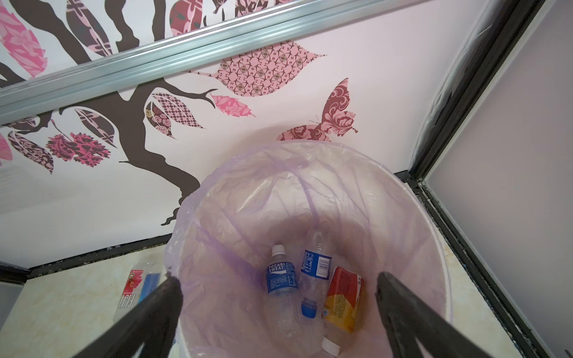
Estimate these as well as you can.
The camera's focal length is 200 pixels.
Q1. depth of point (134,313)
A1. Maybe 7.1 centimetres.

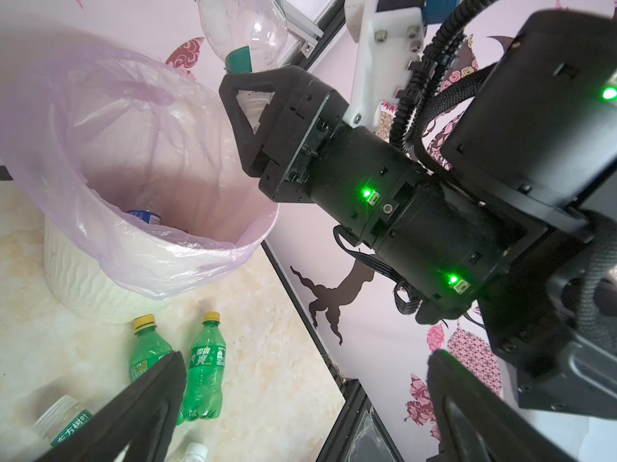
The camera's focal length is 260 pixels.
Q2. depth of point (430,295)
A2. Maybe 13.9 centimetres.

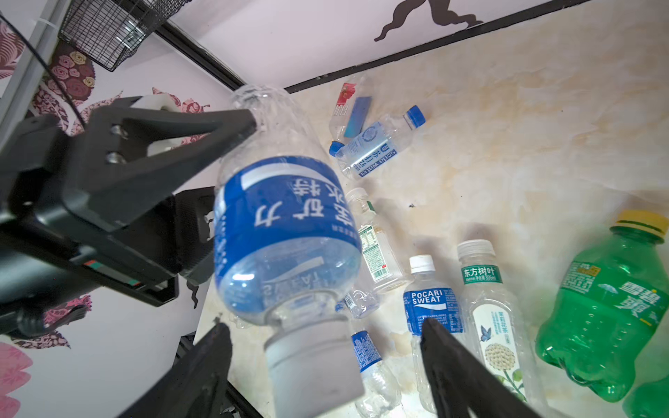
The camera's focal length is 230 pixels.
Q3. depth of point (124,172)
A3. Maybe 9.4 centimetres.

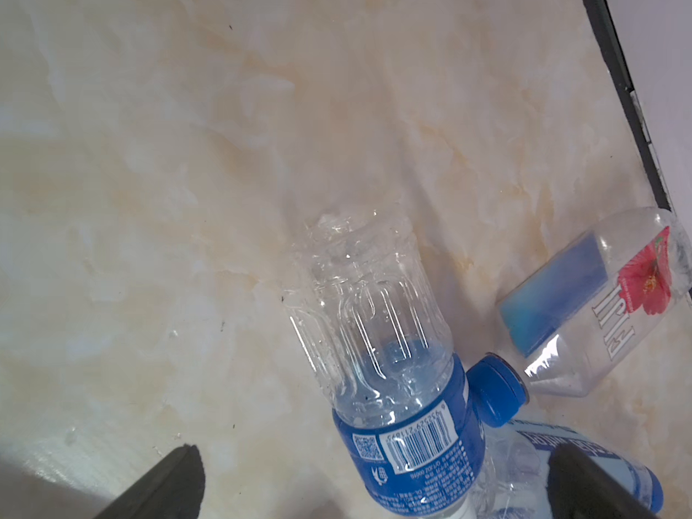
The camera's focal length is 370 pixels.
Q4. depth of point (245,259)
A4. Maybe 17.8 centimetres.

